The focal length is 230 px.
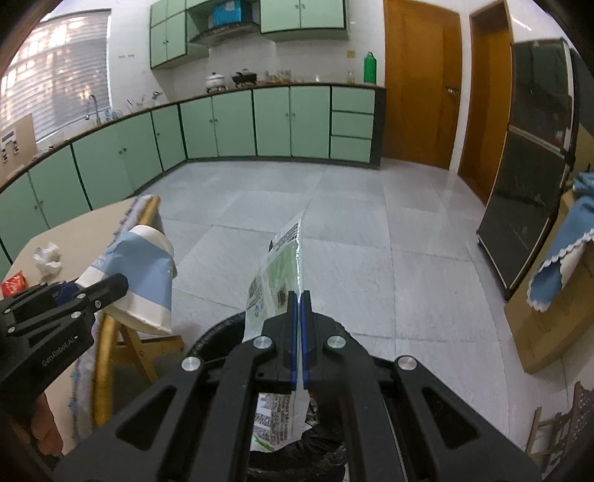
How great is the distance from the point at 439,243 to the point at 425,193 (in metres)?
0.659

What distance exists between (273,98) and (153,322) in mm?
2086

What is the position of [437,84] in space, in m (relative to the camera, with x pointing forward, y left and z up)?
(1.606, -1.437, 1.644)

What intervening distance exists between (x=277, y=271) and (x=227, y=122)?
228.5 centimetres

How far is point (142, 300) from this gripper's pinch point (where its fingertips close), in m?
0.120

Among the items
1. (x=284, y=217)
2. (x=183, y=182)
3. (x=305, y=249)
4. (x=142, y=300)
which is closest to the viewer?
(x=142, y=300)

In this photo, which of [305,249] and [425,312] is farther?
[305,249]

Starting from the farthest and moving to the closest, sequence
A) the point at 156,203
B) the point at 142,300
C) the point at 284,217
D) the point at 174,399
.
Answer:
the point at 284,217 > the point at 156,203 > the point at 142,300 > the point at 174,399

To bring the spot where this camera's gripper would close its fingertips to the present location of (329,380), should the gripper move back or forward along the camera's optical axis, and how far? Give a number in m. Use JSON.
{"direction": "back", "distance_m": 0.065}

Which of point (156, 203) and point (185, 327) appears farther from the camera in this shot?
point (185, 327)

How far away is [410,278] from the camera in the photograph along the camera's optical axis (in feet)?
2.906

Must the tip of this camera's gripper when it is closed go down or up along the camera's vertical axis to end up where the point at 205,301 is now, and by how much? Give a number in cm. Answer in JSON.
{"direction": "down", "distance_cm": 19.6}

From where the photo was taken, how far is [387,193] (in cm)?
151.7

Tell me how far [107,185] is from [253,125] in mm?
1445

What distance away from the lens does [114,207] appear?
0.375 meters

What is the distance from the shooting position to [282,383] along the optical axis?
0.211ft

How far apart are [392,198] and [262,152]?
1.310m

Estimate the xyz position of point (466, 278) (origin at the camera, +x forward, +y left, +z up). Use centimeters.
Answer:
(85.1, -78.9, -16.9)

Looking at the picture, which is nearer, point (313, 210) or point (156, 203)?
point (156, 203)

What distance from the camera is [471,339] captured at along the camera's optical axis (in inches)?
23.86

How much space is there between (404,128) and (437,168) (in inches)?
22.48

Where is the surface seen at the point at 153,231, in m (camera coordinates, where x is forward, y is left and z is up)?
(0.165, 0.124, 0.009)

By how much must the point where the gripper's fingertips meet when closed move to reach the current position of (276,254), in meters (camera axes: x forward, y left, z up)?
(0.027, 0.017, 0.028)

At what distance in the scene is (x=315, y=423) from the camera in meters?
0.402

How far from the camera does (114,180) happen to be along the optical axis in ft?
4.622

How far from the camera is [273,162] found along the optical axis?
207.9cm

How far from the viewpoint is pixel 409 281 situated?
34.27 inches
